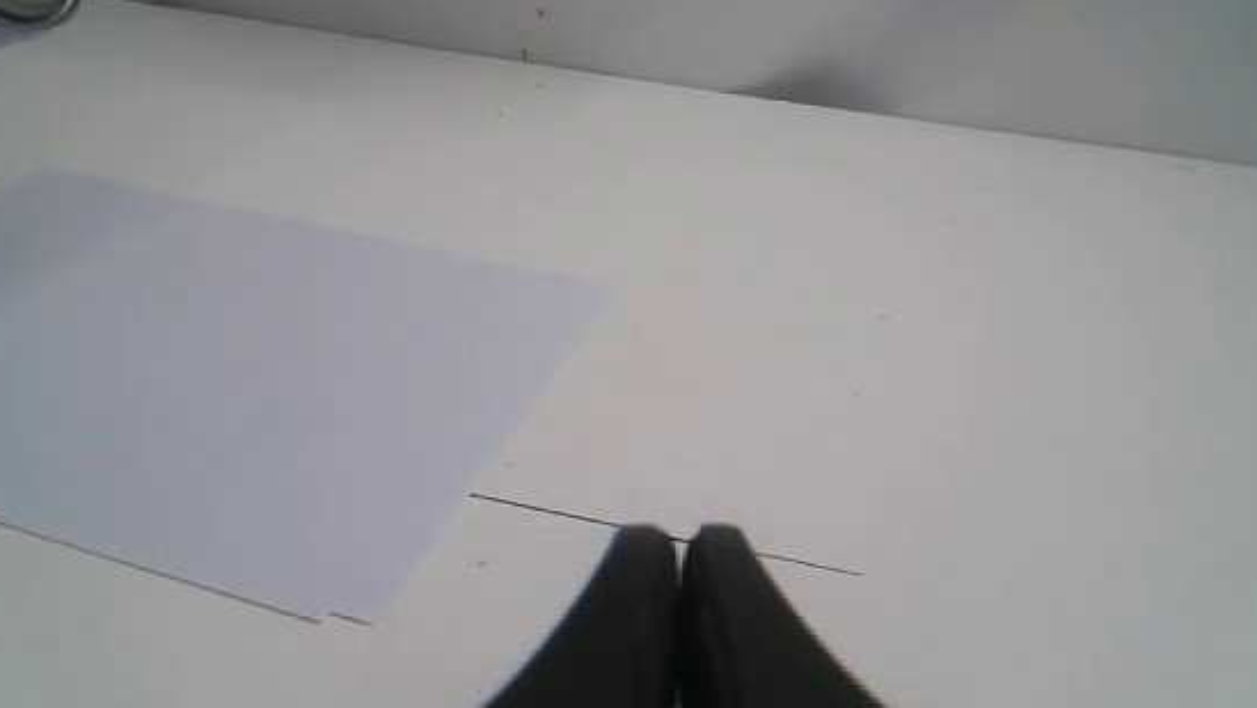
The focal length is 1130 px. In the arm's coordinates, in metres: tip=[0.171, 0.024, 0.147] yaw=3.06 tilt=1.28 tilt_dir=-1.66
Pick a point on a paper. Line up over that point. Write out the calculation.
Paper: pixel (209, 363)
Going straight down, the gripper lands: below the picture
Error right in the picture ≈ -0.168 m
Error up in the picture ≈ 0.278 m
Picture right, in the arm's axes = (cos(yaw), sin(yaw)) = (cos(3.06), sin(3.06)) = (-0.997, 0.082)
Picture up, in the arm's axes = (-sin(yaw), cos(yaw)) = (-0.082, -0.997)
Move = error right × picture right + error up × picture up = -0.168 × (-0.997, 0.082) + 0.278 × (-0.082, -0.997) = (0.145, -0.291) m
Goal = tip + move = (0.171, 0.024) + (0.145, -0.291) = (0.316, -0.267) m
Distance to move = √(0.145² + (-0.291)²) = 0.325 m
Lined up already (within 0.02 m)? 0.325 ≥ 0.02, so no
